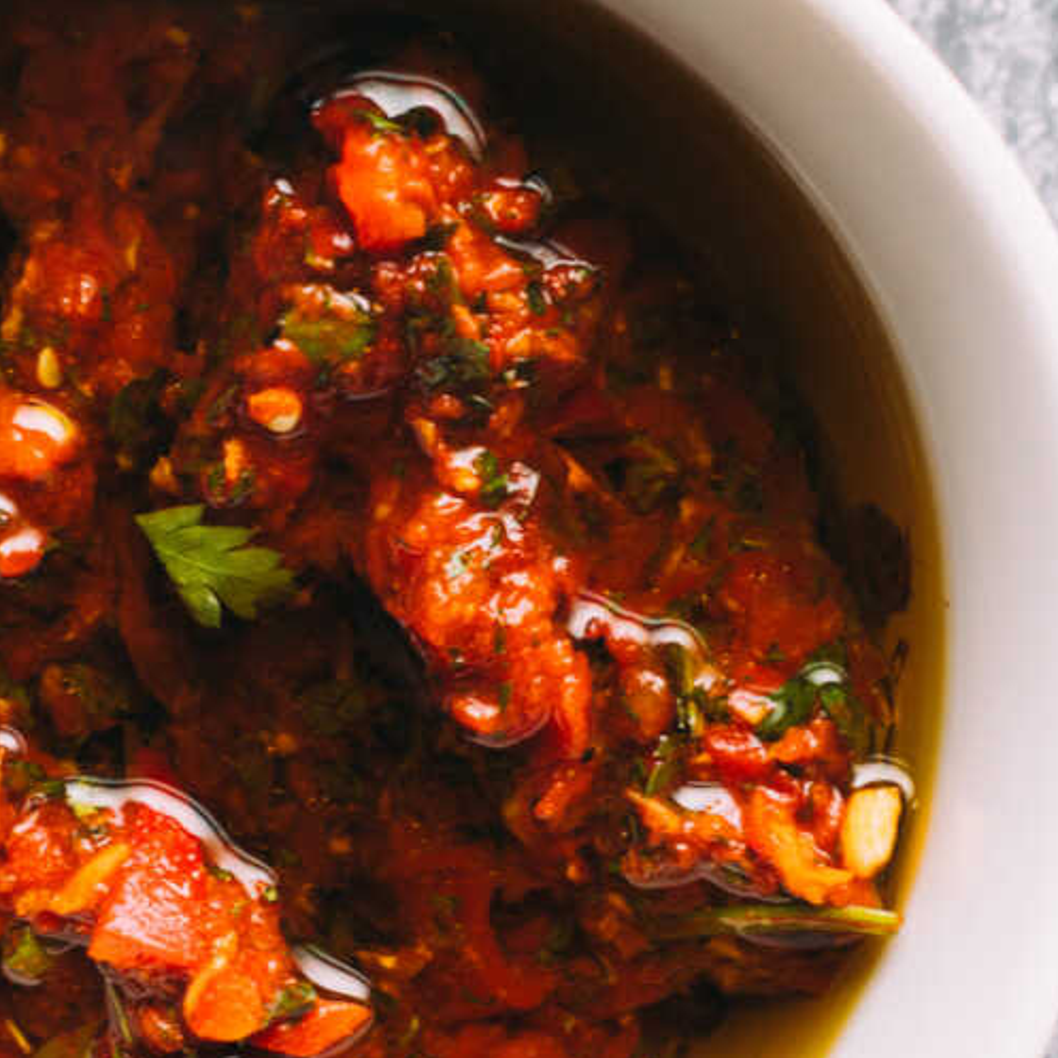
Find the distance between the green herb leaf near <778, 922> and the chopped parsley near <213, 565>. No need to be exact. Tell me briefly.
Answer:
My estimate is 43 mm.
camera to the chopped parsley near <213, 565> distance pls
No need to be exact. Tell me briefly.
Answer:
207 mm or so.
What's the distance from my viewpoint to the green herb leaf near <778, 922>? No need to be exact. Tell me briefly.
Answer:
Roughly 207 mm.
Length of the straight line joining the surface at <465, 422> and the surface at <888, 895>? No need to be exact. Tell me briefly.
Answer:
41 mm or so.
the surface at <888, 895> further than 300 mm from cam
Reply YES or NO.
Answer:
NO.
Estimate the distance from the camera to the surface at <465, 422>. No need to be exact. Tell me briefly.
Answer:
204 mm from the camera.
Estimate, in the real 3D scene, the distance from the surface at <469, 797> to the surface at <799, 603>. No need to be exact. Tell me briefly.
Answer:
I get 25 mm.
